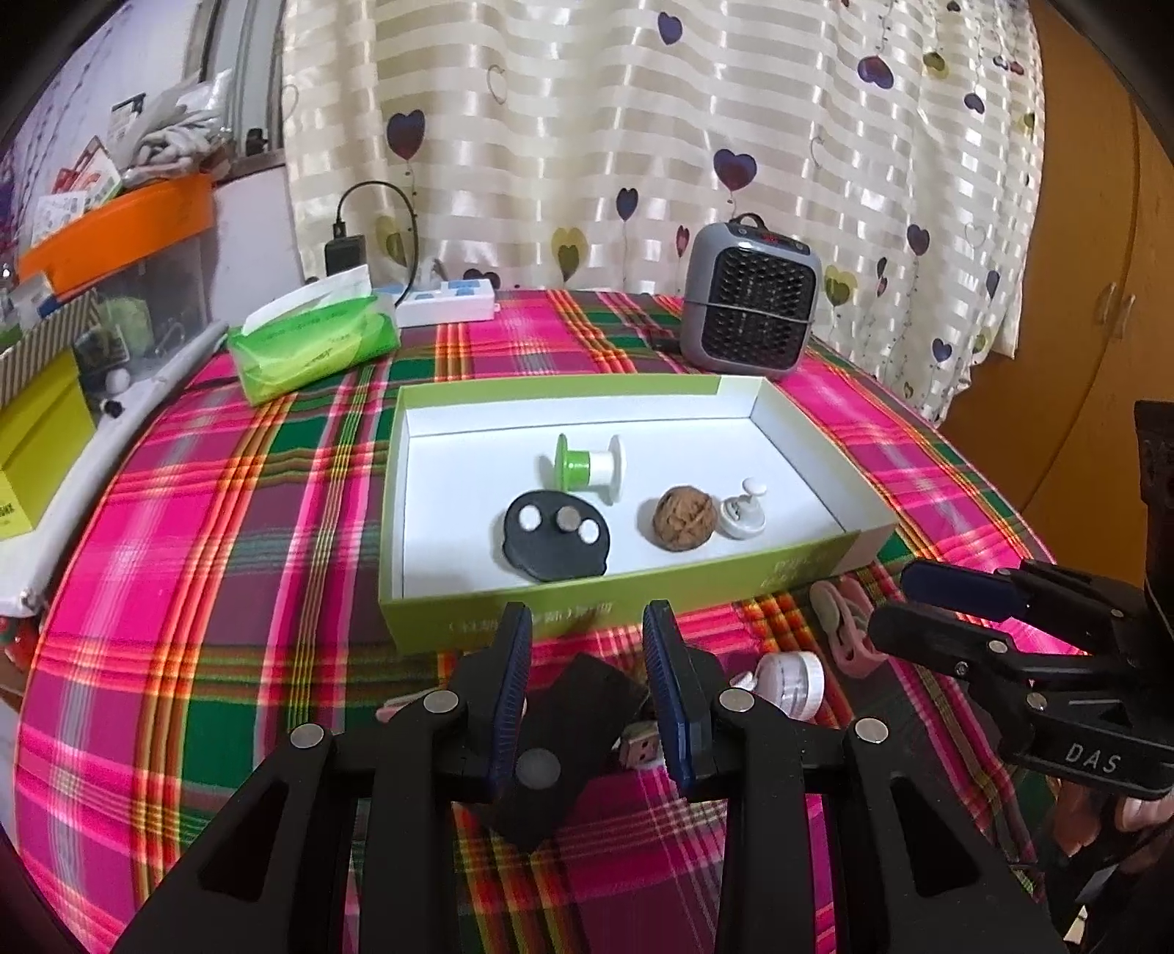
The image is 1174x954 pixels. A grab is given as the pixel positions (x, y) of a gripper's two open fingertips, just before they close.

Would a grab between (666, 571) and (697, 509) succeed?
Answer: Yes

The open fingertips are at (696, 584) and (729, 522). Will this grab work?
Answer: No

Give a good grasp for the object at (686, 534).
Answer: [[629, 522], [729, 553]]

